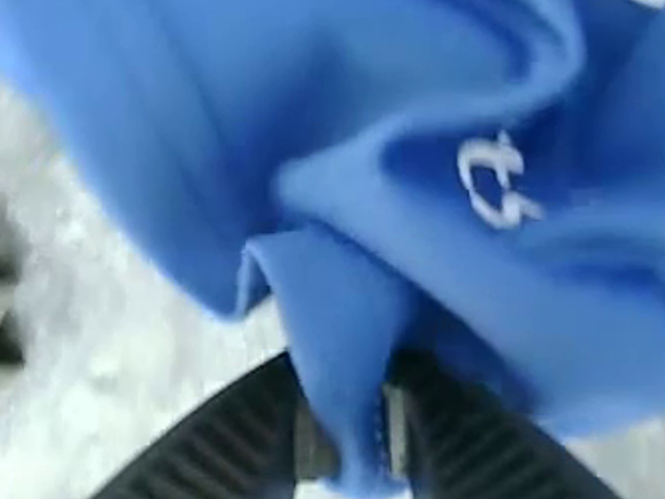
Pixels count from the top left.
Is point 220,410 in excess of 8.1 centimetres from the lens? Yes
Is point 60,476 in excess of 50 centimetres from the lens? No
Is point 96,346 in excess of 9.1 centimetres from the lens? Yes
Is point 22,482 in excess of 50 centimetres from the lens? No
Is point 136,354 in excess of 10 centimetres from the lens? Yes
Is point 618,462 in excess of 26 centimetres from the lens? No
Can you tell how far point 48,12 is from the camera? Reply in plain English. In camera coordinates, point 48,12 has a depth of 13.6 centimetres.
